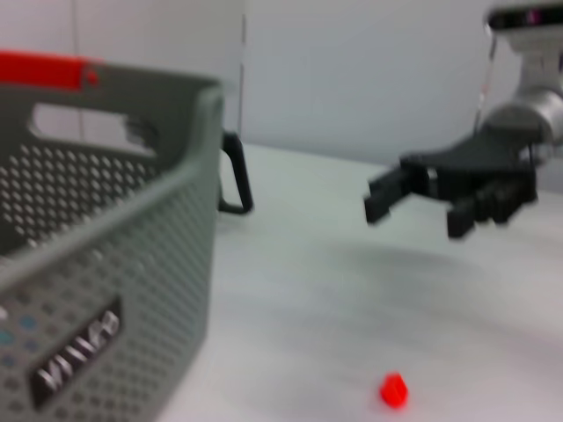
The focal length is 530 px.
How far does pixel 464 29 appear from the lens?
794 millimetres

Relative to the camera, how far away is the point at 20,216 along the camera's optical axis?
44.3 centimetres

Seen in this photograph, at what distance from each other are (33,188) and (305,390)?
26.4 cm

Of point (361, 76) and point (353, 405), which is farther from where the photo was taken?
point (361, 76)

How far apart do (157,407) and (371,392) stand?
0.465ft

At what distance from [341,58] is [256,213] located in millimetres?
357

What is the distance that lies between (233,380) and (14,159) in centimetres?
24.4

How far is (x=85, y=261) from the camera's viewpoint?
0.21 m

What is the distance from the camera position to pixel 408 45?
82.5 cm

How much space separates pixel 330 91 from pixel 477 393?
61.3 cm

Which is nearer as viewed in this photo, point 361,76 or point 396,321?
point 396,321

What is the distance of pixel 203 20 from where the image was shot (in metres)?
0.79

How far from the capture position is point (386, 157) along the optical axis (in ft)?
2.94

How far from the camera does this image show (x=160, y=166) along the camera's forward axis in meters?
0.39

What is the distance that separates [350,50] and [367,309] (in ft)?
1.72

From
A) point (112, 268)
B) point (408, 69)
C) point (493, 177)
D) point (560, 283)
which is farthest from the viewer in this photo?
point (408, 69)

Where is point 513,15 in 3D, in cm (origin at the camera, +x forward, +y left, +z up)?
(40.1, -17.6, 14.8)

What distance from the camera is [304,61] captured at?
0.88 meters

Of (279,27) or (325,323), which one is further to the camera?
(279,27)

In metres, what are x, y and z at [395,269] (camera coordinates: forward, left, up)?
(0.529, -0.118, -0.054)

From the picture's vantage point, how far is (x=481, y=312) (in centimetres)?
46.6

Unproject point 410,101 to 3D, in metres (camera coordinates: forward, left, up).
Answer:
(0.853, -0.213, 0.180)

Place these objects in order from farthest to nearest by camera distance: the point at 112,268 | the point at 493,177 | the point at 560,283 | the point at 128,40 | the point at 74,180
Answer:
the point at 128,40
the point at 560,283
the point at 74,180
the point at 493,177
the point at 112,268
